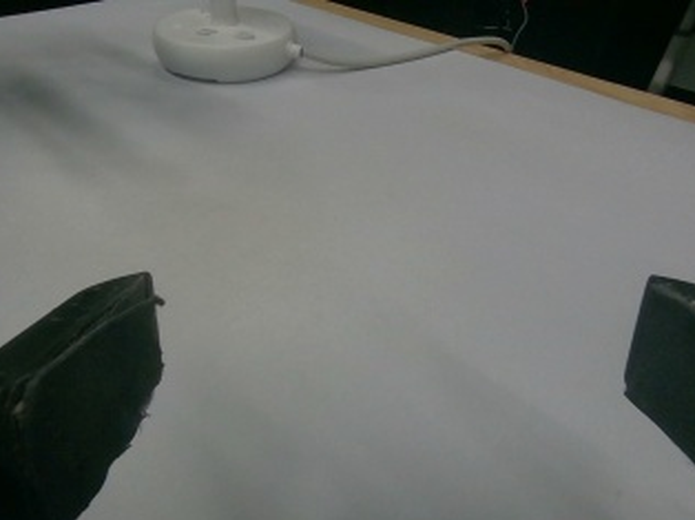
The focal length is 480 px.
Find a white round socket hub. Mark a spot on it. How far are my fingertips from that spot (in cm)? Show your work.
Where the fingertips would meet: pixel (380, 293), depth ≈ 11.2 cm
White round socket hub: pixel (211, 49), depth ≈ 36.1 cm
Forward = object depth - fingertip depth = 36.1 - 11.2 = 24.9 cm
Right of the fingertips ≈ -10.8 cm
Down from the fingertips ≈ -16.9 cm
Straight-line distance = √(forward² + right² + down²) = √(24.9² + (-10.8)² + (-16.9)²) = 32.0 cm
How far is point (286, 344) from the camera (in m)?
0.193
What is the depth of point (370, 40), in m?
0.474
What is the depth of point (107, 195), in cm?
26.3
